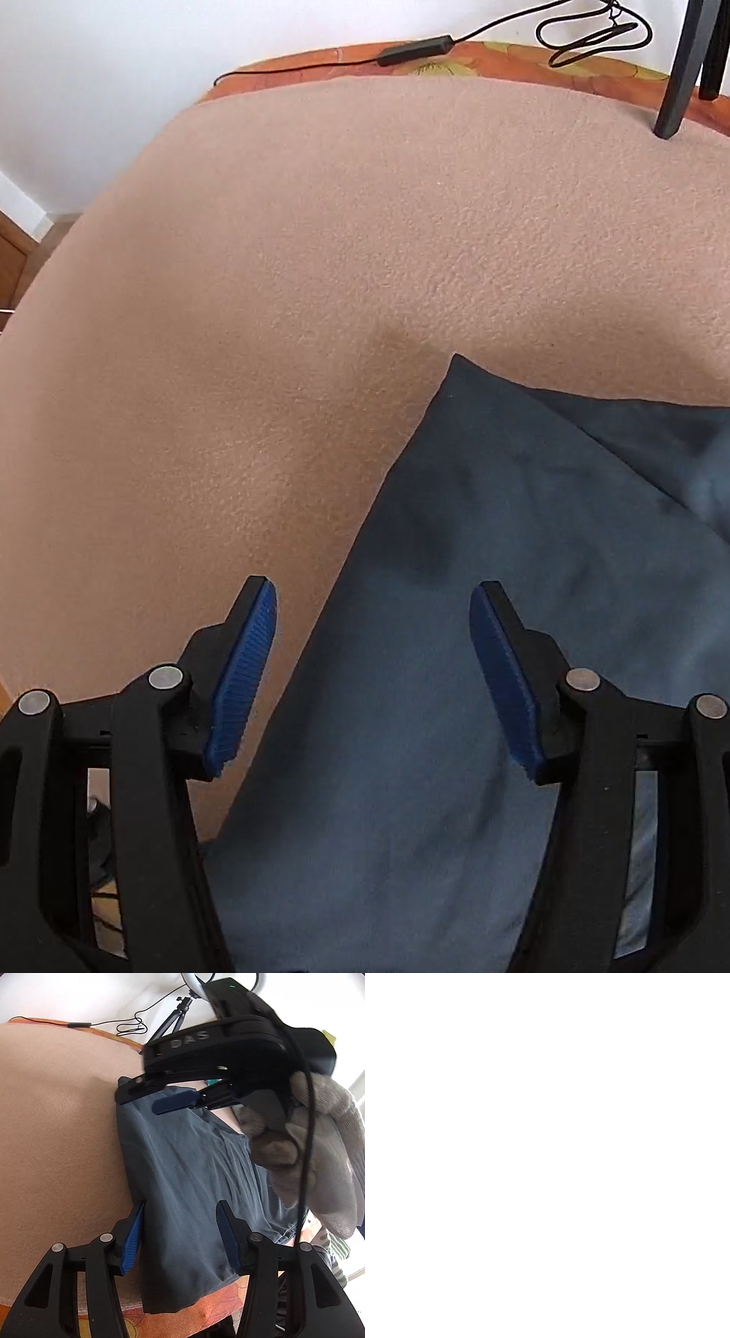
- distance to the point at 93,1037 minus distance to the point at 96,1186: 15 centimetres
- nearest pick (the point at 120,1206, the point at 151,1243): The point at 151,1243
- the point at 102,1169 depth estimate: 15 centimetres
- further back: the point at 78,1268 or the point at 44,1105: The point at 44,1105
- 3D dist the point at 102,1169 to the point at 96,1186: 2 centimetres
